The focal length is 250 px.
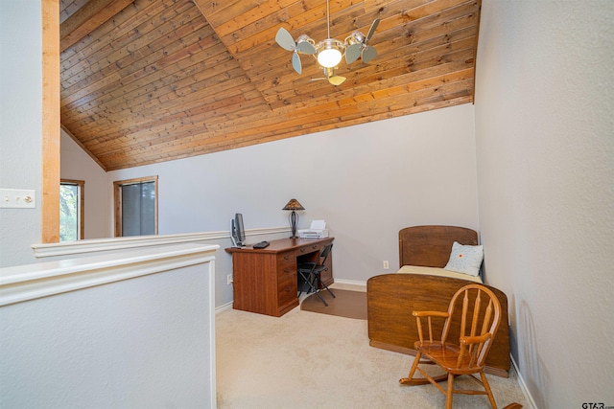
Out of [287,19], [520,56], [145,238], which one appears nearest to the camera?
[520,56]

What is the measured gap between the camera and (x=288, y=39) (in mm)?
2006

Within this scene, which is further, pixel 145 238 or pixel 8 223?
pixel 145 238

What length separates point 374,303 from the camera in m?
2.02

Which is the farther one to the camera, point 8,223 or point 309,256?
point 309,256

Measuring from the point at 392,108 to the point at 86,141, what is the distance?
7.01 metres

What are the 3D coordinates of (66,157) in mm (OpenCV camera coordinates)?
(-5645, -1104, 5824)

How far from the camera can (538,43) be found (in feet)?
3.69

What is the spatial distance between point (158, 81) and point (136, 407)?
4.52m

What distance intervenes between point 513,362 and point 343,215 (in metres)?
2.59

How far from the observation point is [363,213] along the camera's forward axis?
151 inches

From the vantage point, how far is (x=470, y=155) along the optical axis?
3.18 m

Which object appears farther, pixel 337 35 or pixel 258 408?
pixel 337 35

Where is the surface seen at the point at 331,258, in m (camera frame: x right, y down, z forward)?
(0.39, 0.87, 4.00)

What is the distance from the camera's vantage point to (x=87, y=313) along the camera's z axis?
828 mm

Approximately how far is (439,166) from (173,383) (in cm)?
354

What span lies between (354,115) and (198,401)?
367cm

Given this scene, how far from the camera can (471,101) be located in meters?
3.14

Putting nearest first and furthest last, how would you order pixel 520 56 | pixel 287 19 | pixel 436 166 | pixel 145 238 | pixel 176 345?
1. pixel 176 345
2. pixel 520 56
3. pixel 145 238
4. pixel 287 19
5. pixel 436 166

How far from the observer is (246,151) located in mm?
4879

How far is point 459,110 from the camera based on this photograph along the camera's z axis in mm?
3229

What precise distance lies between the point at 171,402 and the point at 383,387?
123 centimetres

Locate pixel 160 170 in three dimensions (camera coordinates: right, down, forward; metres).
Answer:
(-3.51, -0.83, 5.95)
